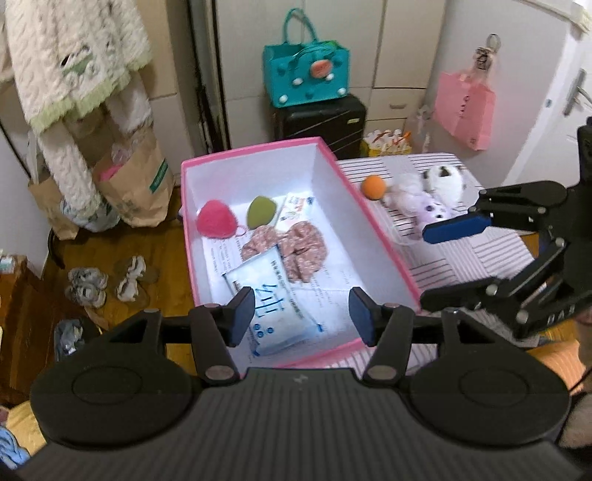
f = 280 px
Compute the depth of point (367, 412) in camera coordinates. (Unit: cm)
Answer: 4.5 centimeters
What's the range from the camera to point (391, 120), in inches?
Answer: 53.7 inches
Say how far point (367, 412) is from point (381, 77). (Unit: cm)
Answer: 137.7 centimeters
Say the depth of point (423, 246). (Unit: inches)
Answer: 16.5 inches
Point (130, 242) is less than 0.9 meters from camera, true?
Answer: no
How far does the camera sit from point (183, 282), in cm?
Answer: 108.3 centimeters
